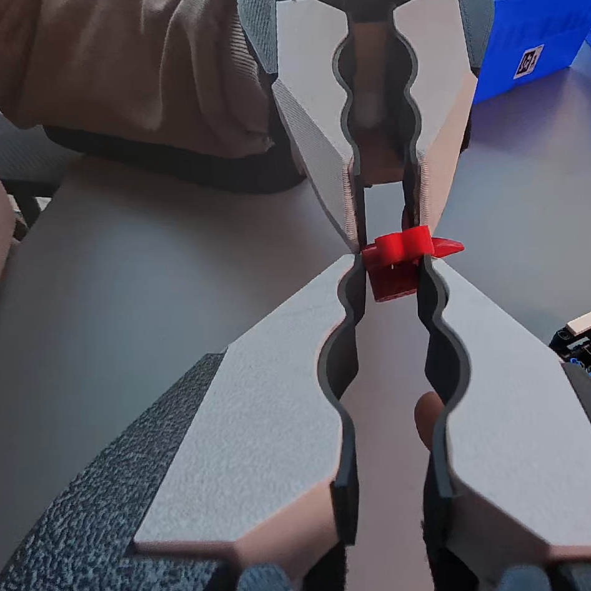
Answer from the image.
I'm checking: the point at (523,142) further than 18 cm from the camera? yes
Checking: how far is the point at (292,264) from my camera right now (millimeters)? 306 mm
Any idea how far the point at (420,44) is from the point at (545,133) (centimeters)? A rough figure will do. 35 cm
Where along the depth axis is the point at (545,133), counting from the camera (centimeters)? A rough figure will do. 45 cm
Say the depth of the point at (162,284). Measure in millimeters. 292 mm
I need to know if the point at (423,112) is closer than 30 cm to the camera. yes
